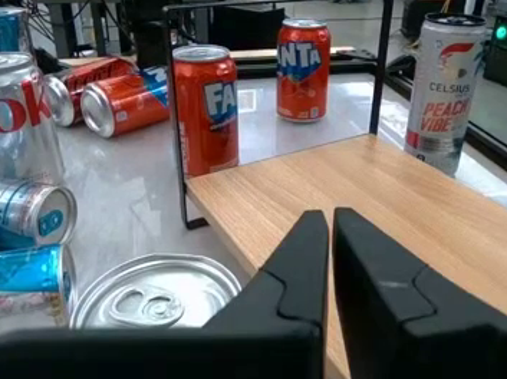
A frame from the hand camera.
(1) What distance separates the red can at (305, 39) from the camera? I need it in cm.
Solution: 55.7 cm
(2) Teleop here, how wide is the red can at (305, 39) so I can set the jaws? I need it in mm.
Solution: 64 mm
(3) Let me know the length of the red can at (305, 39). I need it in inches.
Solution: 4.9 in
